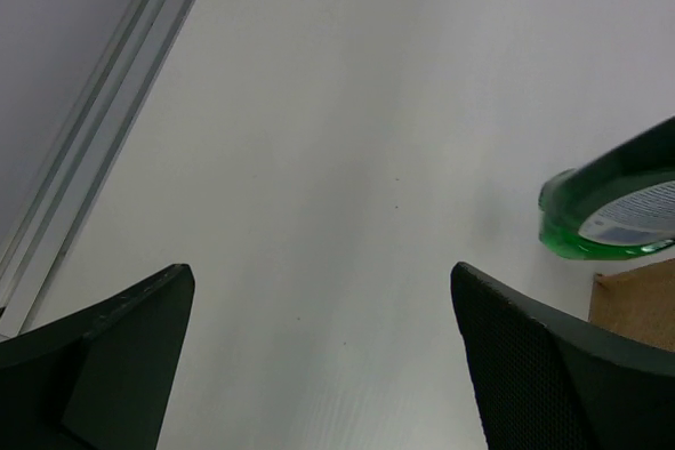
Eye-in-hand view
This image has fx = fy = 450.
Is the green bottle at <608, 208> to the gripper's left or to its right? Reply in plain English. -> My answer: right.
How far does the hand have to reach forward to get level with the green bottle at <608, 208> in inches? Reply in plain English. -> It's 2.5 inches.
